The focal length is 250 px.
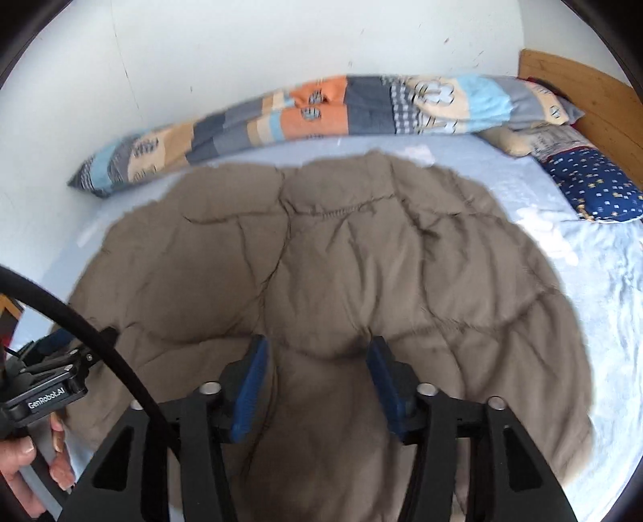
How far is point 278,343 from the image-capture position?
0.392 feet

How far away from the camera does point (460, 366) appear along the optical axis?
99mm

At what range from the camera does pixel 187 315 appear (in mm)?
125

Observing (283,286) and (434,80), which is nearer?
(283,286)

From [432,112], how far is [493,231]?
0.506 m

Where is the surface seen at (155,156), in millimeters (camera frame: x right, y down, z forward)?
(-524, -391, 600)

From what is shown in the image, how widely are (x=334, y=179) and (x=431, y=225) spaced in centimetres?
7.9

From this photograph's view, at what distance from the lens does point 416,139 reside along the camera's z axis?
50.7 centimetres

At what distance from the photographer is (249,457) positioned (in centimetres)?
8.6

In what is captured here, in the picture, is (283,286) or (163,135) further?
(163,135)

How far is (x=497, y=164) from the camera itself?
1.312 feet

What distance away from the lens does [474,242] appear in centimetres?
13.1

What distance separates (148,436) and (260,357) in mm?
55

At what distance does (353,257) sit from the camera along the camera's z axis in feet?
0.433

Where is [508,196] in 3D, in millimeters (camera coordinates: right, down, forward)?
(324, -137, 311)

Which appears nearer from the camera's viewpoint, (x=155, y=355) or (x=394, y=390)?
(x=394, y=390)

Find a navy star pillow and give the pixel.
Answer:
[595, 189]

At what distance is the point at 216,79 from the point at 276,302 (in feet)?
3.903
